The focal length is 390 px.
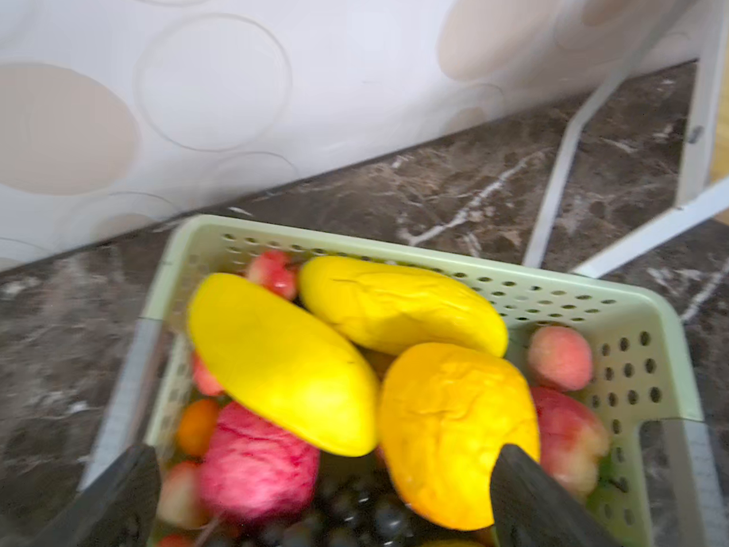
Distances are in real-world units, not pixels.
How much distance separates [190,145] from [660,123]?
444 millimetres

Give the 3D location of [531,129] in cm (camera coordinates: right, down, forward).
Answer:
(16.1, -13.3, 38.9)

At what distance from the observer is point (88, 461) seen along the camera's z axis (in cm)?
24.8

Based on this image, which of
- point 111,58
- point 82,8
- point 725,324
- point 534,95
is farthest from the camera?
point 534,95

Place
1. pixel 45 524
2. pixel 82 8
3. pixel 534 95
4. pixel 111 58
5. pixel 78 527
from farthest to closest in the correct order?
pixel 534 95 > pixel 45 524 > pixel 111 58 > pixel 82 8 > pixel 78 527

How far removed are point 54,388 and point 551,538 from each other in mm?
316

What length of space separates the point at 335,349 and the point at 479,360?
71 mm

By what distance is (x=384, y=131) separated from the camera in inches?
13.89

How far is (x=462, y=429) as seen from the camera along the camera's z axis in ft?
0.578

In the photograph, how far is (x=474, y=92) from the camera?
1.189 feet

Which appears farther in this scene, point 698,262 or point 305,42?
point 698,262

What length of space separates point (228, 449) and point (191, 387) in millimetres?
63

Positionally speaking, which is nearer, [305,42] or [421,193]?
[305,42]

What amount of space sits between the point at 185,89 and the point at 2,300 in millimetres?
217

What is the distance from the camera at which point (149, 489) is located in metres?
0.088

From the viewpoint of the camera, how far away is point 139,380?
194mm

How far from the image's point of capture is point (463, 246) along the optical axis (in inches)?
13.23

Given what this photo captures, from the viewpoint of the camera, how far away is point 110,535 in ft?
0.238

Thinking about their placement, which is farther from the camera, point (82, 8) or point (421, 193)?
point (421, 193)

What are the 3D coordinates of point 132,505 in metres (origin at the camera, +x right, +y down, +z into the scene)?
(-0.049, 0.046, 0.079)

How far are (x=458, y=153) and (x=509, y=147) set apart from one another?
5.1cm

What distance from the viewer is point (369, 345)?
0.717ft

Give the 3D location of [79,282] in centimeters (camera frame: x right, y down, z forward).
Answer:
(-22.9, 0.7, 28.6)
